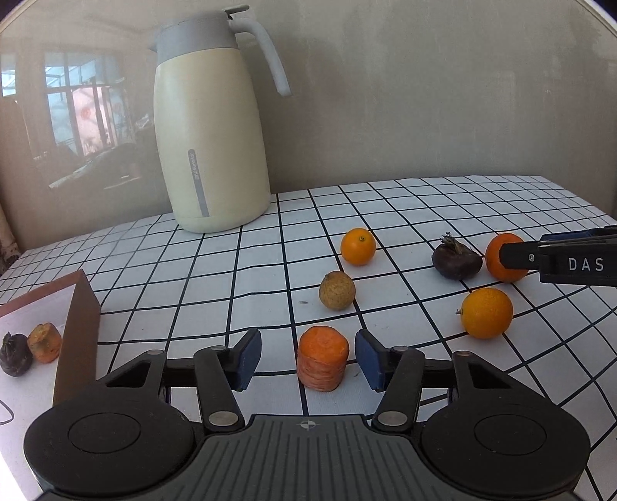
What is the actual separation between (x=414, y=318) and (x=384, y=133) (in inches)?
13.79

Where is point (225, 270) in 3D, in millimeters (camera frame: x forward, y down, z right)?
(266, 4, -79)

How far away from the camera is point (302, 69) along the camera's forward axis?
36.0cm

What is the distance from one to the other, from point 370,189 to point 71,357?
41.0cm

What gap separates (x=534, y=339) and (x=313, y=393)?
16.0 cm

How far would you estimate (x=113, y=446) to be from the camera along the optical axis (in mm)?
42

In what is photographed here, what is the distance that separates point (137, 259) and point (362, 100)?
396 millimetres

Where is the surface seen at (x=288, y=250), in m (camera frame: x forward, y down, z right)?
(0.287, -0.016, -0.021)

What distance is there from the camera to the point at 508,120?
0.420 m

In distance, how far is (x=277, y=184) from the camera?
45.3 cm

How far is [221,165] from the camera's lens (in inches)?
11.61

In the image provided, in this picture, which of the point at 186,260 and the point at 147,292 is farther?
the point at 186,260

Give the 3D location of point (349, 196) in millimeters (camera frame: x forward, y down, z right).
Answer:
(393, -98, 56)

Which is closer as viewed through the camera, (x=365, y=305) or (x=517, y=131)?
(x=365, y=305)

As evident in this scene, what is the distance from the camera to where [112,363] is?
0.569 ft

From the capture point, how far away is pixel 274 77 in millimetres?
276

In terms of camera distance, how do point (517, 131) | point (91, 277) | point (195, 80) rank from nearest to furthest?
1. point (195, 80)
2. point (91, 277)
3. point (517, 131)

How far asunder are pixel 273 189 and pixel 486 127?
1.382 ft

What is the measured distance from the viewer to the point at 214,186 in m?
0.301

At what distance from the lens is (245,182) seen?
321mm

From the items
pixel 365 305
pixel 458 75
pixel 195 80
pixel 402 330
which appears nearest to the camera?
pixel 402 330

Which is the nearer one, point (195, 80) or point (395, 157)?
point (195, 80)

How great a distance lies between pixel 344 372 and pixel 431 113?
45.2cm
